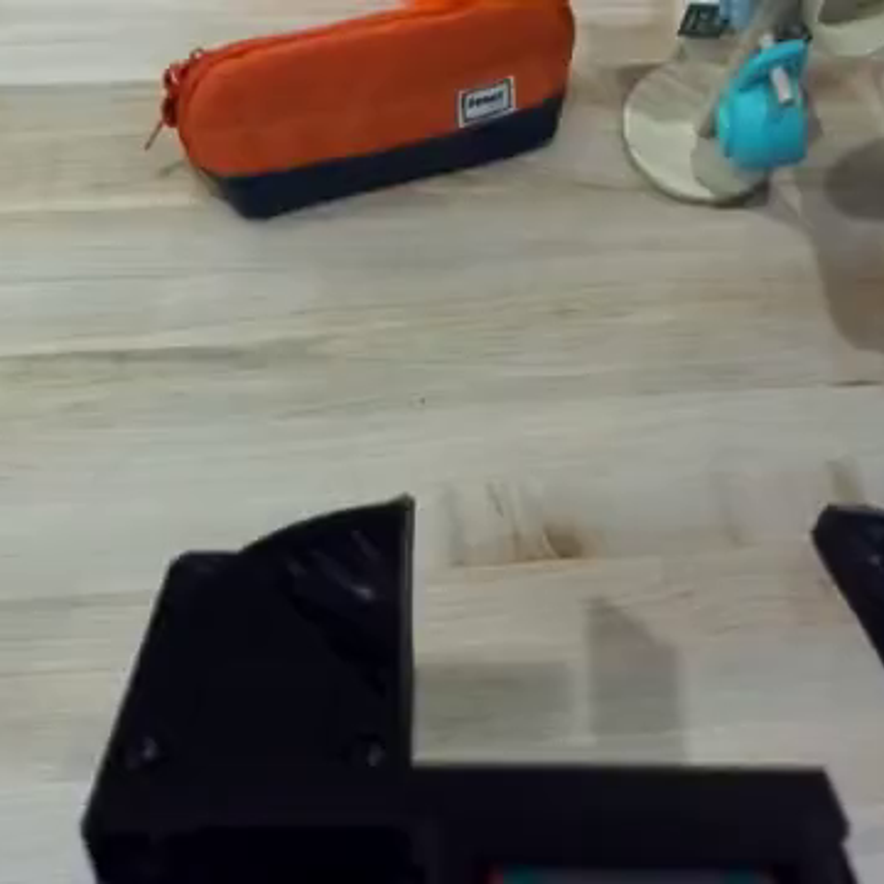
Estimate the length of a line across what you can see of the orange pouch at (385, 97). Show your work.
Real size ≈ 23.3 cm
Edges: (181, 146), (572, 53)
Size in pixels = √((572 − 181)² + (146 − 53)²) = 402 px
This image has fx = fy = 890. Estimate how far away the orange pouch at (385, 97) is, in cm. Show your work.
Distance from the camera = focal length × real size / size in pixels = 890 × 23.3 / 402 = 51.6 cm
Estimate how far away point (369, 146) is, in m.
0.518
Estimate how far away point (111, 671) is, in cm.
46.3
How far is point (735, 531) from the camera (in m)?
0.499
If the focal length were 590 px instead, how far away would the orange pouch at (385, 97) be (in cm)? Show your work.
Distance from the camera = focal length × real size / size in pixels = 590 × 23.3 / 402 = 34.2 cm
